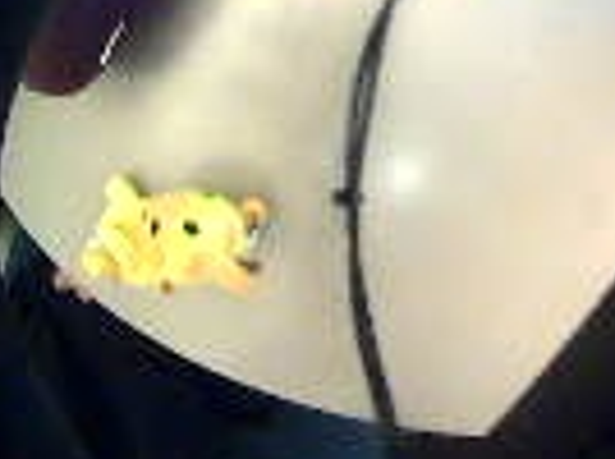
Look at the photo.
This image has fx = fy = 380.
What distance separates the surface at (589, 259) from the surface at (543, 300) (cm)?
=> 4.4
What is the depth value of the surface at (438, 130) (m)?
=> 0.186
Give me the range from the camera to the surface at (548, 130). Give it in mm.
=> 173
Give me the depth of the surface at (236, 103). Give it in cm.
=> 19.5
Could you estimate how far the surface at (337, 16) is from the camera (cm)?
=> 16.8
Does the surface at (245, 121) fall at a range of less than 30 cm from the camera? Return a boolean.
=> True
